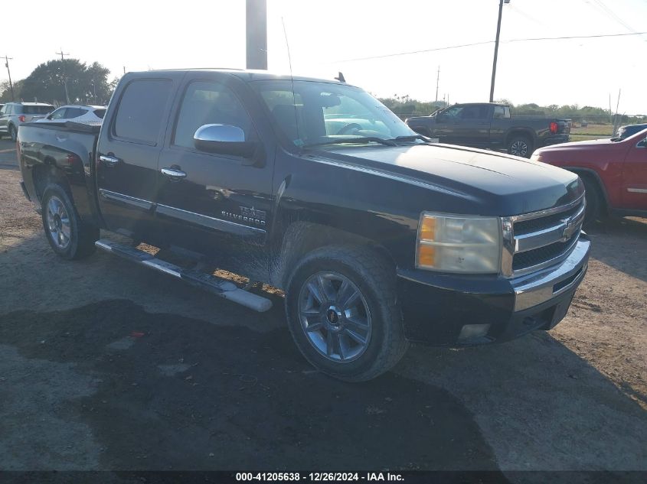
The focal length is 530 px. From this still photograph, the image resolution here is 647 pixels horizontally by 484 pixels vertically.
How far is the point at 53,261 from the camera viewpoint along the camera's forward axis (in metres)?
5.82

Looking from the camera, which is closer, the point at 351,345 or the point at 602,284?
the point at 351,345

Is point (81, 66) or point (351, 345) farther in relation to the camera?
point (81, 66)

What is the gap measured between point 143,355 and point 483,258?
2379 mm

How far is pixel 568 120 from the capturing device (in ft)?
54.0

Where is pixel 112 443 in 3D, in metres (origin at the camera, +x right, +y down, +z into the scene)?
(-1.08, 1.04, 2.72)

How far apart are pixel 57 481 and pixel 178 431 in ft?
1.99

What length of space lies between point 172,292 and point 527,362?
10.3 ft

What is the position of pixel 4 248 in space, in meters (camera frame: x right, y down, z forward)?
(-3.79, 0.08, 6.28)

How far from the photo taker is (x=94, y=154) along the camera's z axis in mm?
5012

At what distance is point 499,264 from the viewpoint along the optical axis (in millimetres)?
2863

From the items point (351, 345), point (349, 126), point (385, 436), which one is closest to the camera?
point (385, 436)

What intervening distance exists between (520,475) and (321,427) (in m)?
1.03

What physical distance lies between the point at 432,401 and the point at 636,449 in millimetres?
1078

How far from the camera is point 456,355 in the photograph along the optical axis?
381 cm

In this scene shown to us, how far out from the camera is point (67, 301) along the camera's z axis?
465 centimetres

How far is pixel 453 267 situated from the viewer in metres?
2.87

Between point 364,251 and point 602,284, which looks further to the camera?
point 602,284

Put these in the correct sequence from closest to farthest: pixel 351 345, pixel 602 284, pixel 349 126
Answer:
pixel 351 345
pixel 349 126
pixel 602 284

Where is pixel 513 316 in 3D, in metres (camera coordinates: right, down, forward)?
(1.03, 0.41, 2.87)

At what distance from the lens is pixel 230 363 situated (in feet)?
11.8

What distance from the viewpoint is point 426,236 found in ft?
9.42

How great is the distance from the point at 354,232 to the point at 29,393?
7.14ft
